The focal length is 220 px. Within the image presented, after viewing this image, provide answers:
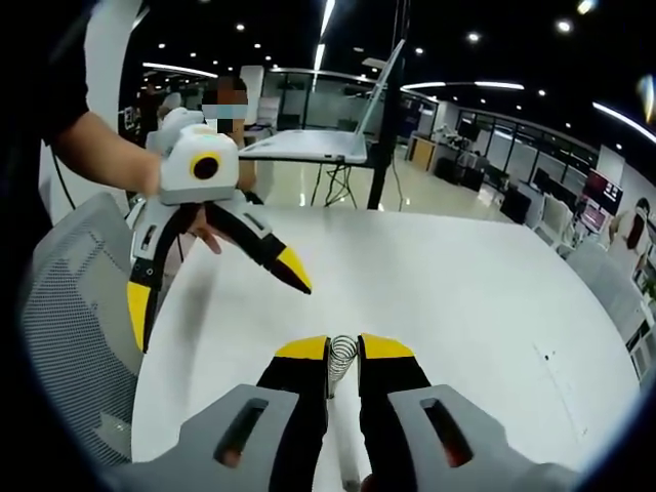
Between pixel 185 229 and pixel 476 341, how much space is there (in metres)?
0.397

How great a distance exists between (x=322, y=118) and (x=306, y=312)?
5.394m

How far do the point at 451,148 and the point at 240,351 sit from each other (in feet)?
17.087

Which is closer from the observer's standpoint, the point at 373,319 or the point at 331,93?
the point at 373,319

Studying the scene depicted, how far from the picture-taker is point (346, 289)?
0.315 meters

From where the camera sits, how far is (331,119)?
184.62 inches

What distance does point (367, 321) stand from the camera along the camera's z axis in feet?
0.885

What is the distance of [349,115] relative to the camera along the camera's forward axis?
4637 millimetres

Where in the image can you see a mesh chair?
(77, 339)

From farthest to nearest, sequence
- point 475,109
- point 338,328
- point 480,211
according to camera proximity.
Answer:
point 475,109, point 480,211, point 338,328

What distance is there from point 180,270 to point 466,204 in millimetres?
4039

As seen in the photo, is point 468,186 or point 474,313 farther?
point 468,186

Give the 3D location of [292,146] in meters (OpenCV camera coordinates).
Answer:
(-0.094, -0.210, 0.435)

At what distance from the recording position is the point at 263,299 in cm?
27.5

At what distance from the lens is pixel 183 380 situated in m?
0.152

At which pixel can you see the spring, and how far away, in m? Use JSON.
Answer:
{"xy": [343, 359], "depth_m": 0.113}

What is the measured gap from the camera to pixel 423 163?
4.502 metres

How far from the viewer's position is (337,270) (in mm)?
349

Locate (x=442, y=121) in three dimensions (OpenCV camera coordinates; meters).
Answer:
(2.906, -3.297, 4.749)
